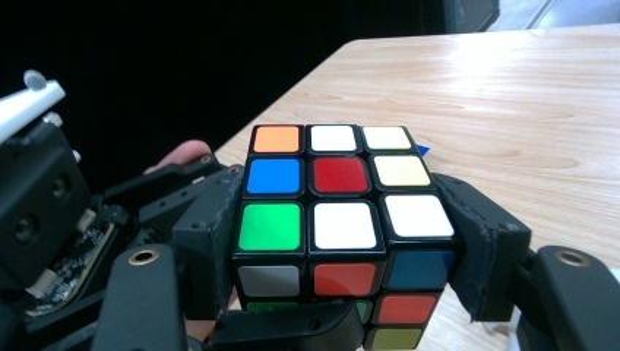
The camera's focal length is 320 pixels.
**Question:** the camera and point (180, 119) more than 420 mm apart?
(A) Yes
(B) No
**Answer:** A

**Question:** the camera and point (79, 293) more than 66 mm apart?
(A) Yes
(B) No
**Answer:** A

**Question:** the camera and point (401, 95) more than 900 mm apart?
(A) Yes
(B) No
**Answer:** B

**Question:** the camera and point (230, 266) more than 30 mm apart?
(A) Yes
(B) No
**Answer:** A

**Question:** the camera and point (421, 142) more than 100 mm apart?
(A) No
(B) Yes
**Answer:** B

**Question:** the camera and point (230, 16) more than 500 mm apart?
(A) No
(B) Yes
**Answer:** B

